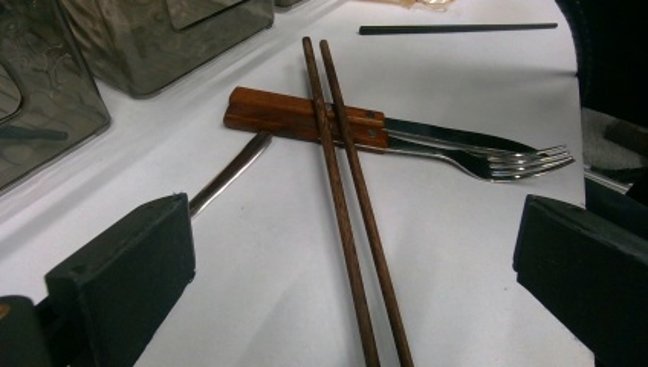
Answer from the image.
**Question:** The steel fork tines seen at [528, 162] or pixel [80, 120], farther from camera? Answer in a sentence.
**Answer:** I think the steel fork tines seen at [528, 162].

**Question:** Relative to pixel [595, 280], how far back does pixel [439, 298] sit? Tell me briefly.
**Answer:** Estimated 7.8 centimeters.

**Question:** Is pixel [20, 42] more in the foreground than pixel [87, 34]?
**Answer:** yes

**Question:** How far away from the viewer does pixel [314, 308] sit? Tell me briefly.
**Answer:** About 13.2 centimeters from the camera.

**Question:** Give me the range from the camera to pixel [555, 110]. Answer in a sentence.
**Answer:** It's roughly 25.5 centimeters from the lens.

**Question:** Roughly how far is the steel fork tines seen at [528, 162] from pixel [439, 298] in the actual scene? Tell me briefly.
**Answer:** About 11.1 centimeters, straight-line.

